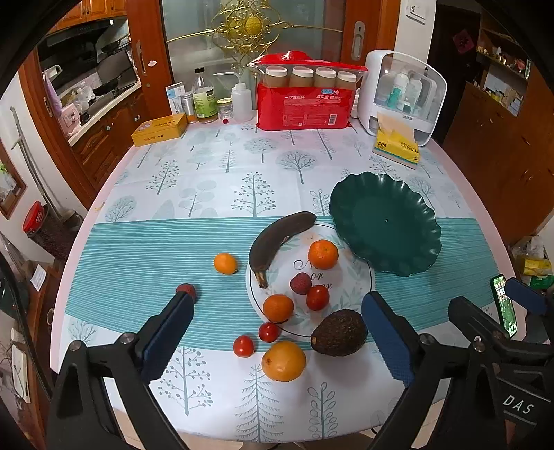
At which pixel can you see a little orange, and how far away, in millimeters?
(225, 263), 304 millimeters

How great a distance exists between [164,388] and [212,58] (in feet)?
2.911

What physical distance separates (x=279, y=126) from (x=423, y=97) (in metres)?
0.495

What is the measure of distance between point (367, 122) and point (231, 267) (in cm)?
57.7

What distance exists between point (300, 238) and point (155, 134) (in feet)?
1.872

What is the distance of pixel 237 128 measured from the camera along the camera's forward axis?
0.585 meters

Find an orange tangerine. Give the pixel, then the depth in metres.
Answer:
[322, 254], 0.304 metres

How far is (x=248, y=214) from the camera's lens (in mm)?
390

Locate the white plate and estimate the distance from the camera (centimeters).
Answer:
(349, 294), 30.2 centimeters

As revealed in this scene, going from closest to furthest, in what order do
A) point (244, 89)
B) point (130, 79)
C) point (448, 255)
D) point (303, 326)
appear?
point (303, 326), point (448, 255), point (244, 89), point (130, 79)

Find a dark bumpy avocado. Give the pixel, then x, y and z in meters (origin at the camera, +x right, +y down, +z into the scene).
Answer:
(338, 333), at (0.073, 0.114, 0.220)

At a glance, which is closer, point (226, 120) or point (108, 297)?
point (108, 297)

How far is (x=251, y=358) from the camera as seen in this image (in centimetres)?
24.9

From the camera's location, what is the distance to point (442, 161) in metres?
0.536

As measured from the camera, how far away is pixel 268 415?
20.2 cm

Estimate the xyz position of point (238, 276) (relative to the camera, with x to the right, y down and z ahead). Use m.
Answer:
(-0.058, 0.064, 0.319)

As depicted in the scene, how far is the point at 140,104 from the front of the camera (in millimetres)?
1409

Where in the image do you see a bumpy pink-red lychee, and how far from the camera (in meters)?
(299,283), 0.287 meters

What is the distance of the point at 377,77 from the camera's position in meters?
0.417

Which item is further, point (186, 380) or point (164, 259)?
point (164, 259)

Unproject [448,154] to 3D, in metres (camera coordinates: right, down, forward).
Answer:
(1.871, -0.865, 1.610)

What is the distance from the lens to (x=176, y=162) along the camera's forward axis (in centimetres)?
49.1

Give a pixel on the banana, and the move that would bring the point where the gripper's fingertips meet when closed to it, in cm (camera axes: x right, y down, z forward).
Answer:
(277, 239), offset (0.2, -2.7, 19.8)
